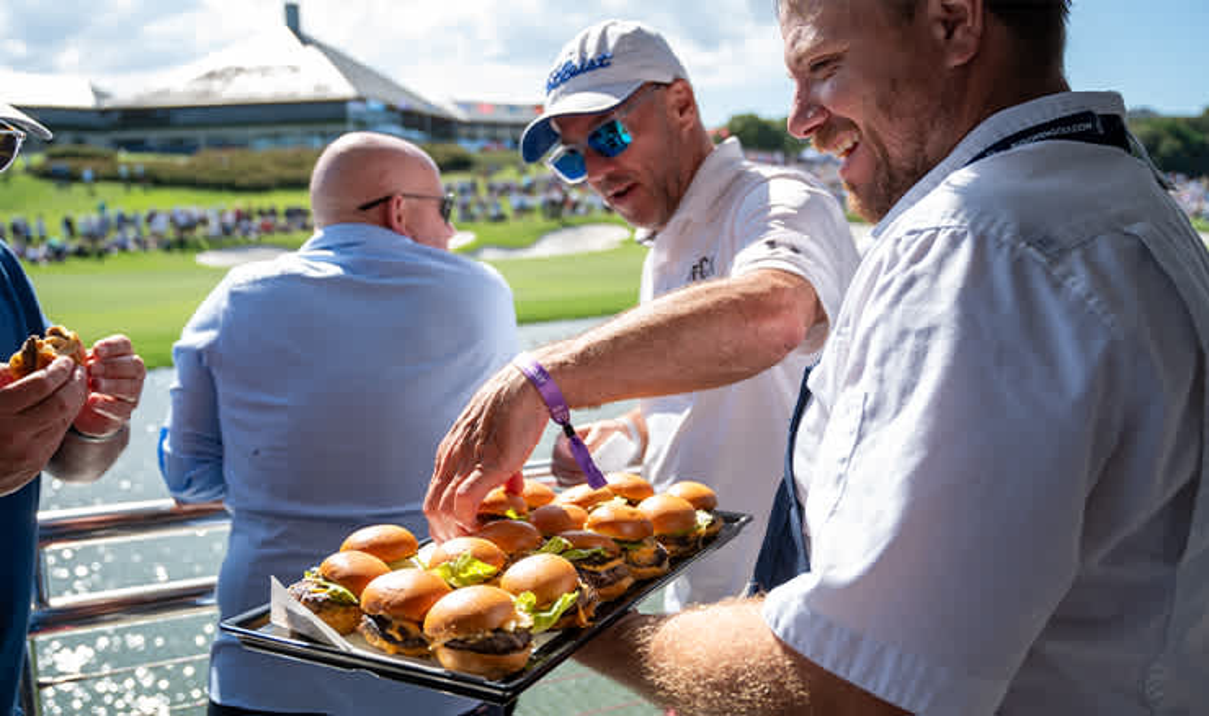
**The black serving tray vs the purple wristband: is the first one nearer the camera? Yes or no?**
Yes

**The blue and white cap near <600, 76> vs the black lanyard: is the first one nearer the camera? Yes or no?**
No

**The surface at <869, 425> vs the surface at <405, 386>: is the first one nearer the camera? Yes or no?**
Yes

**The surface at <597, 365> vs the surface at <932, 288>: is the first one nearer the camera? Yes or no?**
No

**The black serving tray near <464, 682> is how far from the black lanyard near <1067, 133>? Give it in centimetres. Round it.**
59 cm

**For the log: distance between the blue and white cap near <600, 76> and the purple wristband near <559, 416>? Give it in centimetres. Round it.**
64 cm

